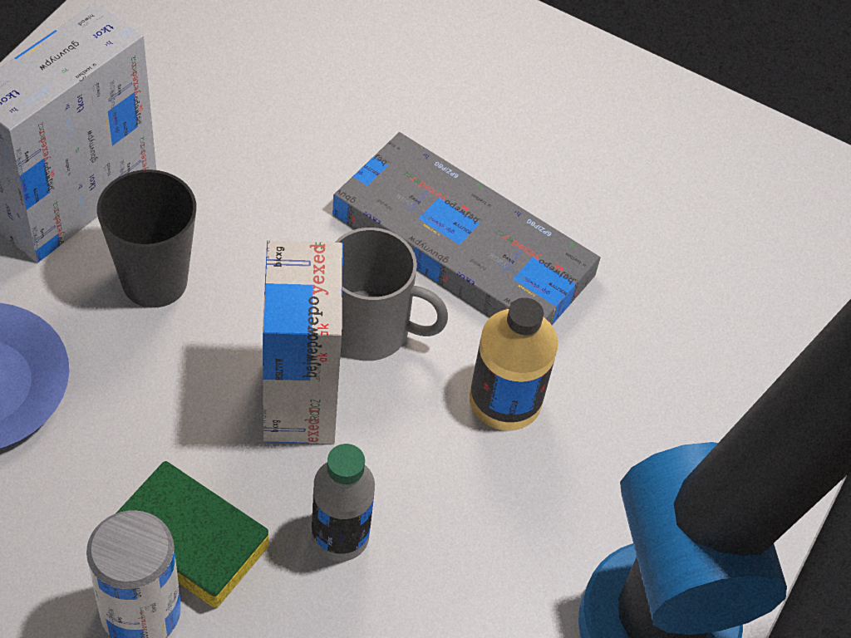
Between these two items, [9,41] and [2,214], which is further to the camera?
[9,41]

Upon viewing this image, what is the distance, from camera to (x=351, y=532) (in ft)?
4.230

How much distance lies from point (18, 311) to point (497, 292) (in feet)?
1.453

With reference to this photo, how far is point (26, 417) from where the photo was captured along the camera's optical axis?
1373 millimetres

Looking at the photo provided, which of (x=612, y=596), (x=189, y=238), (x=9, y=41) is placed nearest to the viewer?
(x=612, y=596)

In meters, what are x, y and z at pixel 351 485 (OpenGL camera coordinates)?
(-0.059, -0.133, -1.243)

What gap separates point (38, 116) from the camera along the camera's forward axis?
134.4 centimetres

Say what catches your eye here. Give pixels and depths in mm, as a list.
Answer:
- can (135, 576): 1177 mm
- cup (149, 221): 1457 mm

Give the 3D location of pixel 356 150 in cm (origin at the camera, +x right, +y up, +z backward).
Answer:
(-7.0, 17.2, -159.1)

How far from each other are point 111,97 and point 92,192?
0.361 ft

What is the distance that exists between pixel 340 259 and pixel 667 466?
325 mm

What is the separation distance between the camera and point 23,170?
1.373m

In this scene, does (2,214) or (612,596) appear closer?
(612,596)

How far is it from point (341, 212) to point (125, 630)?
0.481 m

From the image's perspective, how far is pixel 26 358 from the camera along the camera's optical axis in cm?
141.5

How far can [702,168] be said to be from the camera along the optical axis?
5.301ft

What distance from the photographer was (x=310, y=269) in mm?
1284

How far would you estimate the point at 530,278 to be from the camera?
1477 mm
